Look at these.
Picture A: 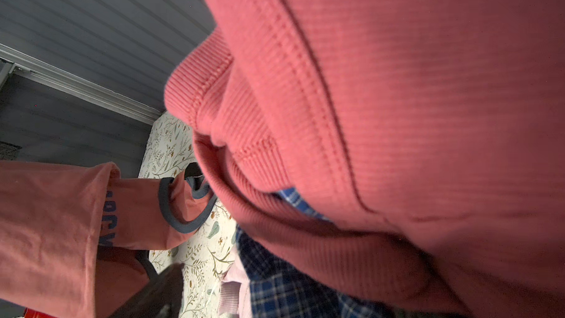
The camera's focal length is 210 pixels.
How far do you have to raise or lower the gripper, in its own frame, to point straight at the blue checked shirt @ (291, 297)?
down by 1.2 cm

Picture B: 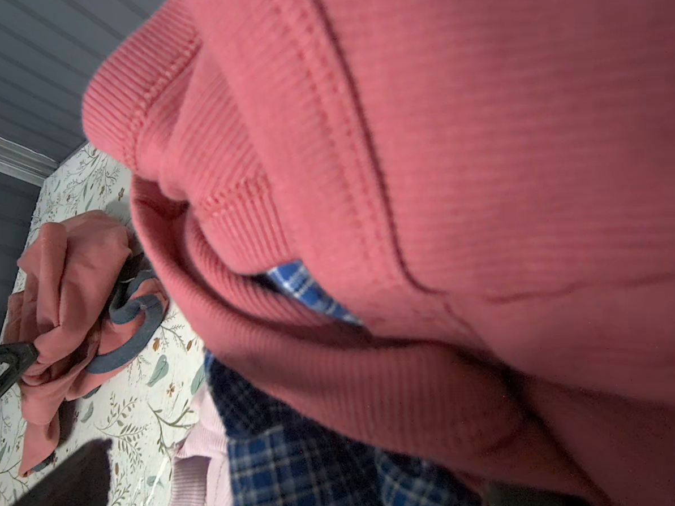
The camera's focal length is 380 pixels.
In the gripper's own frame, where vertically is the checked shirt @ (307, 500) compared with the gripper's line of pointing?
down by 1.4 cm

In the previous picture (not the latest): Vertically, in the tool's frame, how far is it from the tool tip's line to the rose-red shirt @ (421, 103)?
up by 7.8 cm

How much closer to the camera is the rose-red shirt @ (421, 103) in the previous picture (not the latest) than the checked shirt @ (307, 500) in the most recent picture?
5.9 cm

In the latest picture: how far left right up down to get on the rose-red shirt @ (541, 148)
right by 2.8 cm / up by 7.7 cm

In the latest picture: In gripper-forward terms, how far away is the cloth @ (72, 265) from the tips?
roughly 26.2 cm

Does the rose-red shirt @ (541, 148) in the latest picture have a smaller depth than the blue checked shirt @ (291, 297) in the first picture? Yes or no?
yes

